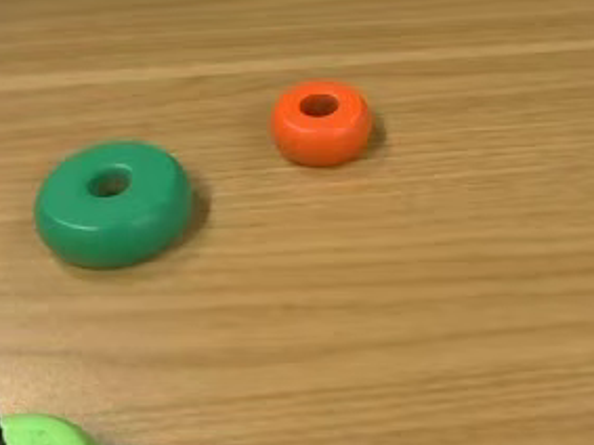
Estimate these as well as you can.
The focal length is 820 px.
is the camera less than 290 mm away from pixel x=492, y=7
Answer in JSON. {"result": false}
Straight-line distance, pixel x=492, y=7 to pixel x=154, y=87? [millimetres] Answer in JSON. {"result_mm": 191}
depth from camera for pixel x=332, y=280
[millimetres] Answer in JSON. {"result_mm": 305}
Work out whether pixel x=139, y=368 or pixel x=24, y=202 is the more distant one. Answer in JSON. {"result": "pixel x=24, y=202"}
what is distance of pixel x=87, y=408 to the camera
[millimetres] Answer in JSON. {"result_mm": 274}
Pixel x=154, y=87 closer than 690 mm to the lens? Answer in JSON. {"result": true}
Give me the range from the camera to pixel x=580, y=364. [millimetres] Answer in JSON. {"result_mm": 270}
